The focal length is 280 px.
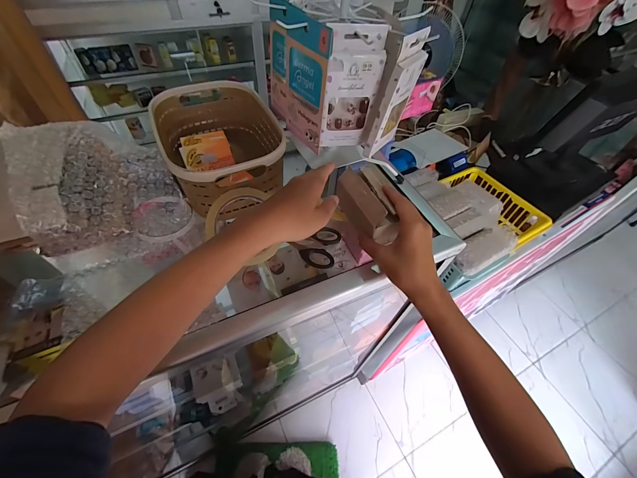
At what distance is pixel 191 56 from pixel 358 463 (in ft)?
9.72

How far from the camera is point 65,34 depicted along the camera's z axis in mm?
1257

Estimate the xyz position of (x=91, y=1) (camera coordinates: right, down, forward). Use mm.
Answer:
(-992, -1037, 1228)

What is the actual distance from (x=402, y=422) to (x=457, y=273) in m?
0.90

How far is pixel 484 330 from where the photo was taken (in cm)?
140.9

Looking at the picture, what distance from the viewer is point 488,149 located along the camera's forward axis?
96.6 cm

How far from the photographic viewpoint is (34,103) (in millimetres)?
883

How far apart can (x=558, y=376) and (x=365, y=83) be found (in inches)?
63.80

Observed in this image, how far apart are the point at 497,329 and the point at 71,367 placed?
165.1 centimetres

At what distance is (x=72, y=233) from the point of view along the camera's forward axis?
32.8cm

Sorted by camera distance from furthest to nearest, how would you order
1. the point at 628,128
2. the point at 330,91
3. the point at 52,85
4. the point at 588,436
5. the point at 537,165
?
the point at 628,128, the point at 588,436, the point at 52,85, the point at 537,165, the point at 330,91

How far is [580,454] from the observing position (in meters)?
1.15

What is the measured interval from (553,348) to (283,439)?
51.91 inches

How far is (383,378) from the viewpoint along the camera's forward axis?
1.24 meters

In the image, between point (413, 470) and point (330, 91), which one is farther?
point (413, 470)

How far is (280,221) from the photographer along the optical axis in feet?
0.93

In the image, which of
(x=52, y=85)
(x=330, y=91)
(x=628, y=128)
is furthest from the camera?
(x=628, y=128)

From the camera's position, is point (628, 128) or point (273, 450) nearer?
point (273, 450)

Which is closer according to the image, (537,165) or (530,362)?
(537,165)

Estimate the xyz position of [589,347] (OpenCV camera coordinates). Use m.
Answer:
(1.320, 0.526, 1.367)

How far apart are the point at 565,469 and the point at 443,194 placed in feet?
1.65

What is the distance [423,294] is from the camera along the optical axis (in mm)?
317

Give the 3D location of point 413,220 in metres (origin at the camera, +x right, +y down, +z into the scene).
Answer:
(0.111, -0.021, 0.328)
